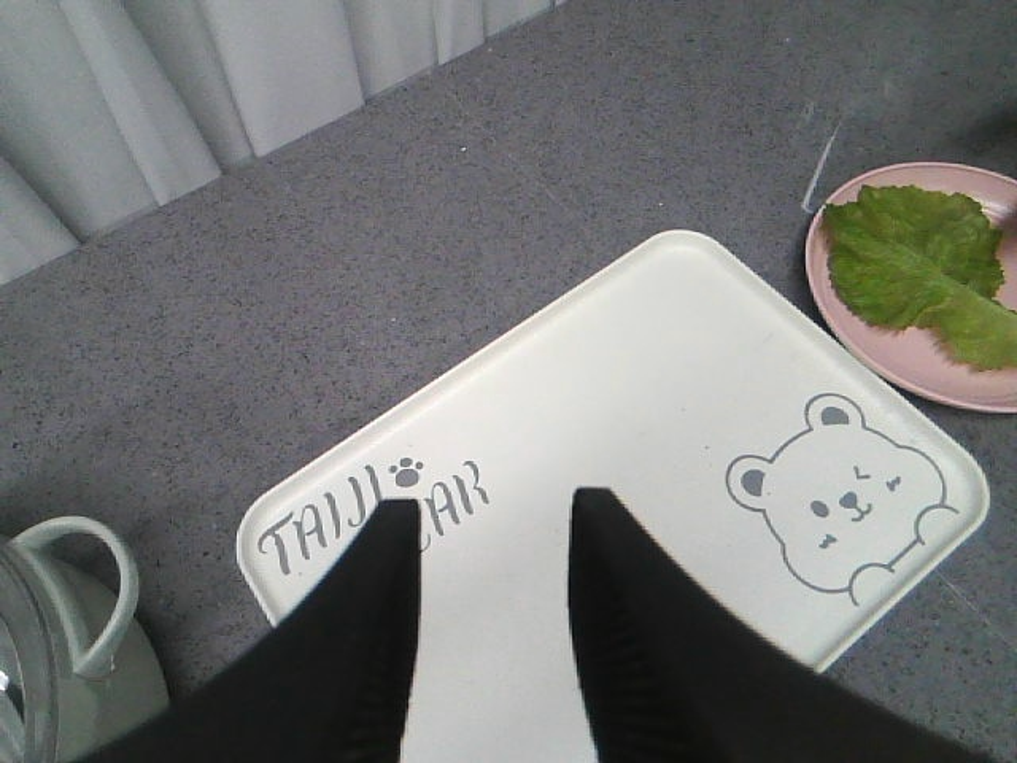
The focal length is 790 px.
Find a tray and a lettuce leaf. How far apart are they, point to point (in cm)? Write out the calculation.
Tray: at (672, 385), depth ≈ 49.7 cm
Lettuce leaf: at (912, 250), depth ≈ 52.5 cm
Difference across the image ≈ 18.7 cm
Depth difference = 52.5 - 49.7 = 2.8 cm
Distance = sqrt(difference across the image^2 + depth difference^2) = sqrt(18.7^2 + 2.8^2) = 18.9 cm
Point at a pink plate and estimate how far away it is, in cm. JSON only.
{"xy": [906, 356], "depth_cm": 50.3}
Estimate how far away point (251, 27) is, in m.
0.546
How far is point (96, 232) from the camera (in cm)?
60.1
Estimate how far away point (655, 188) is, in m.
0.589
